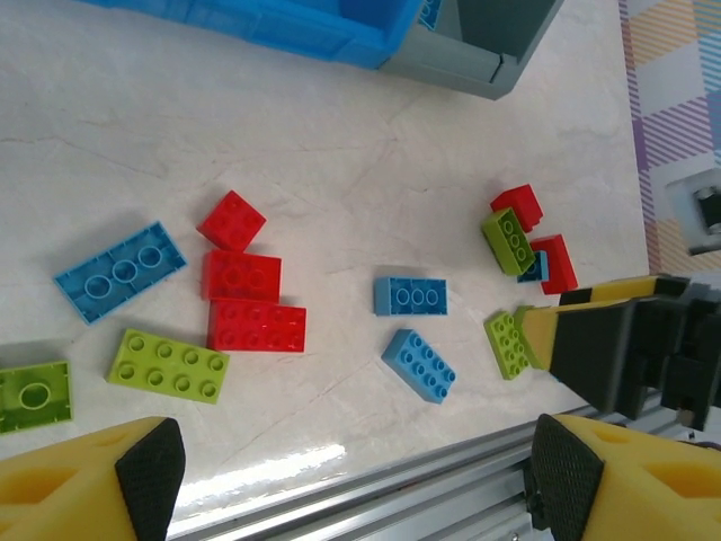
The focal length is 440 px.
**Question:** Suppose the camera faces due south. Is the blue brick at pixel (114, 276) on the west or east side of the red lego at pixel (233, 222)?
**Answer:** east

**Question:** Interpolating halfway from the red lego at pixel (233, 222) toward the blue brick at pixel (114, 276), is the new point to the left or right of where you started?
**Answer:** left

